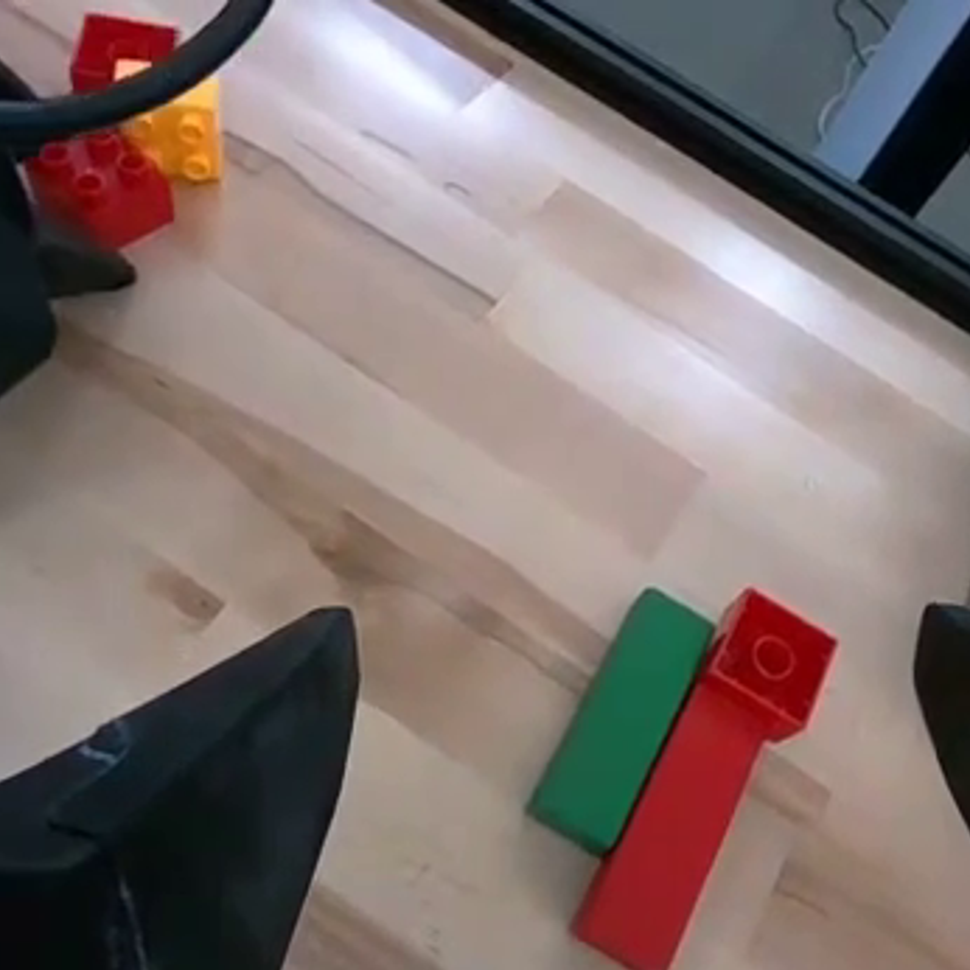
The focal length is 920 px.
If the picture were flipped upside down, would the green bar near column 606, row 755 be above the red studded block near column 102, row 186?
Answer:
Yes.
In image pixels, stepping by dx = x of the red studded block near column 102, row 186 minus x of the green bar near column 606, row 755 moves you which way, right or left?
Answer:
Left.
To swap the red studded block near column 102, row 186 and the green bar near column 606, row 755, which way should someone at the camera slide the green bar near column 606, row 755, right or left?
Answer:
Left.
